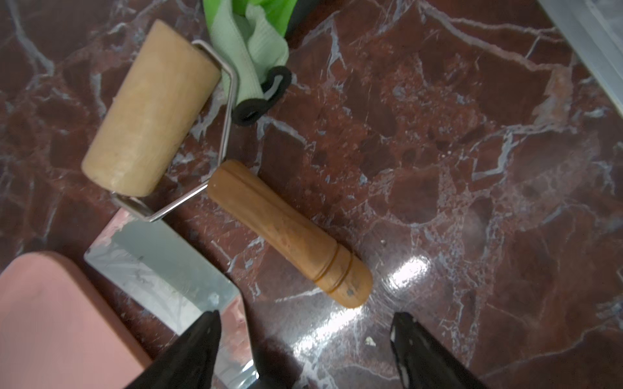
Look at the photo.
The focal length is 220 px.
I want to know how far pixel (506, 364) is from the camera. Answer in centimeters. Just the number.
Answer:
14.8
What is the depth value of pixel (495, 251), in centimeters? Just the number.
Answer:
14.3
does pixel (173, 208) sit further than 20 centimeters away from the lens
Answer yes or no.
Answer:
No.
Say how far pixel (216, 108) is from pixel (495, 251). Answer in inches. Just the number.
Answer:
8.2
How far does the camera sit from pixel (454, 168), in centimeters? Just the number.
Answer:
14.1
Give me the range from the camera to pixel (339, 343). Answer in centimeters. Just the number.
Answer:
16.1
